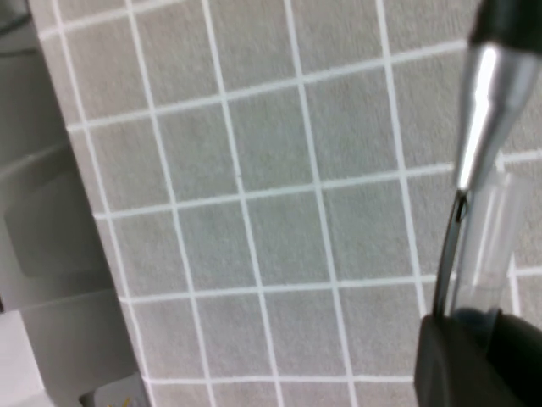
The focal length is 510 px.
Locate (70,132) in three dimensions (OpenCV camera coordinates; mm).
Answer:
(-106, -44, 276)

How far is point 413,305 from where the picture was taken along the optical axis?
0.24 meters

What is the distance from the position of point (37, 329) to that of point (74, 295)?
76mm

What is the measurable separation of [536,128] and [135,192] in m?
0.19

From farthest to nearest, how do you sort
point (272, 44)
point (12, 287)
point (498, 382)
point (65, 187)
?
1. point (65, 187)
2. point (12, 287)
3. point (272, 44)
4. point (498, 382)

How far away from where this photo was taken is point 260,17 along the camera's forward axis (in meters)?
0.23

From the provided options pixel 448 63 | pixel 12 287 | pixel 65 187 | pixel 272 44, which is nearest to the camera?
pixel 448 63

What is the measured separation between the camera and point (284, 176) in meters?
0.24

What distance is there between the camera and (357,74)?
0.22m

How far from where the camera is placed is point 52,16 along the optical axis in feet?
0.87

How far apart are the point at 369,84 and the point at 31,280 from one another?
0.851 ft

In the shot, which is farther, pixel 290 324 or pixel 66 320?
pixel 66 320

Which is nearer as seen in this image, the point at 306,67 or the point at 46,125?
the point at 306,67

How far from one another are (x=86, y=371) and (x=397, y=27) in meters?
0.39

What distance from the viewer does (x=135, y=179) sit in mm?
270

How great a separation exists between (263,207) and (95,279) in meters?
0.22

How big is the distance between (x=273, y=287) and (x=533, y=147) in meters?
0.13

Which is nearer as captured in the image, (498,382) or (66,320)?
(498,382)

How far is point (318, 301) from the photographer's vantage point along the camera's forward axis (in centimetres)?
25.1

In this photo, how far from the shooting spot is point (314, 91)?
0.760 feet

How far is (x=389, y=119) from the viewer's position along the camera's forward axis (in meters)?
0.22

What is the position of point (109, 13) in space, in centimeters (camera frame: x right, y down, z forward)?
(-7.8, -9.8, 25.4)

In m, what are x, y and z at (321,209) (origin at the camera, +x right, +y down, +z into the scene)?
(0.025, -0.003, 0.242)
